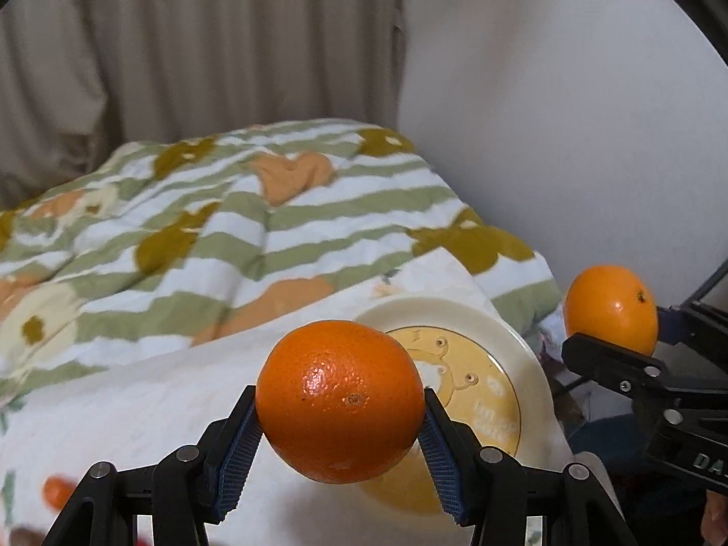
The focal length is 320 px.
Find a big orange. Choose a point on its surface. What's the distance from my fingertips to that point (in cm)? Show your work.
Where the fingertips would meet: pixel (340, 394), depth ≈ 13.1 cm
Big orange: pixel (338, 397), depth ≈ 8.4 cm
Ahead = object depth - fingertip depth = 8.4 - 13.1 = -4.7 cm
Right of the fingertips ≈ 0.0 cm
Down from the fingertips ≈ -1.1 cm
Total distance = √(ahead² + right² + down²) = √((-4.7)² + 0.0² + (-1.1)²) = 4.8 cm
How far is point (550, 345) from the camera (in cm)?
62.7
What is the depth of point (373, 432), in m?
0.08
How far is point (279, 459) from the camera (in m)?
0.22
